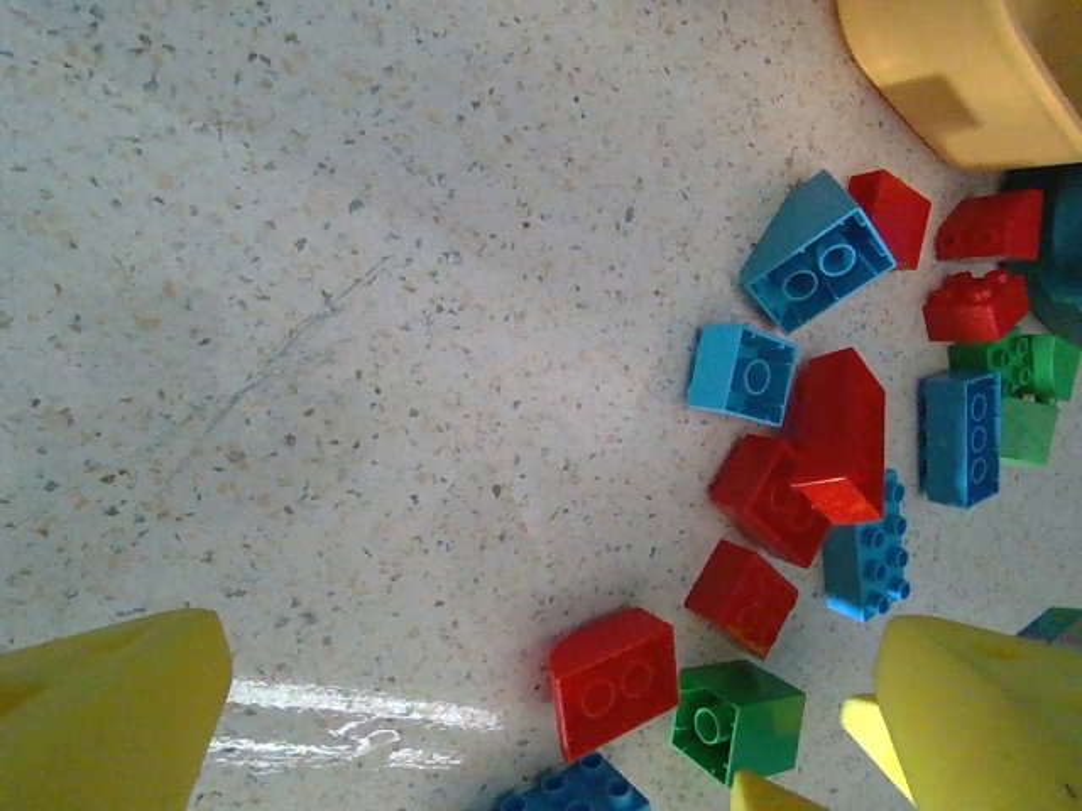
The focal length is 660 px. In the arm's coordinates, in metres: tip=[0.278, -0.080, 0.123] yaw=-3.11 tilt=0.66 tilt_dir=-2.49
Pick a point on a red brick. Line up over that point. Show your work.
Red brick: pixel (612, 678)
Where the gripper would land: (343, 488)
Offset right in the picture ≈ 0.081 m
Offset up in the picture ≈ -0.071 m
Picture right, in the arm's axes = (cos(yaw), sin(yaw)) = (cos(-3.11), sin(-3.11)) = (-1.000, -0.032)
Picture up, in the arm's axes = (-sin(yaw), cos(yaw)) = (0.032, -1.000)
Move = offset right × picture right + offset up × picture up = 0.081 × (-1.000, -0.032) + (-0.071) × (0.032, -1.000) = (-0.083, 0.068) m
Target = tip + move = (0.278, -0.080) + (-0.083, 0.068) = (0.195, -0.012) m
Length of the move = √((-0.083)² + 0.068²) = 0.107 m
Already lined up (within 0.02 m)? 0.107 ≥ 0.02, so no
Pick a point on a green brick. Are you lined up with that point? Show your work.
Green brick: pixel (737, 718)
Where the gripper would land: (343, 488)
Offset right in the picture ≈ 0.130 m
Offset up in the picture ≈ -0.096 m
Picture right, in the arm's axes = (cos(yaw), sin(yaw)) = (cos(-3.11), sin(-3.11)) = (-1.000, -0.032)
Picture up, in the arm's axes = (-sin(yaw), cos(yaw)) = (0.032, -1.000)
Move = offset right × picture right + offset up × picture up = 0.130 × (-1.000, -0.032) + (-0.096) × (0.032, -1.000) = (-0.133, 0.092) m
Target = tip + move = (0.278, -0.080) + (-0.133, 0.092) = (0.145, 0.012) m
Length of the move = √((-0.133)² + 0.092²) = 0.162 m
Lined up (within 0.02 m)? 0.162 ≥ 0.02, so no
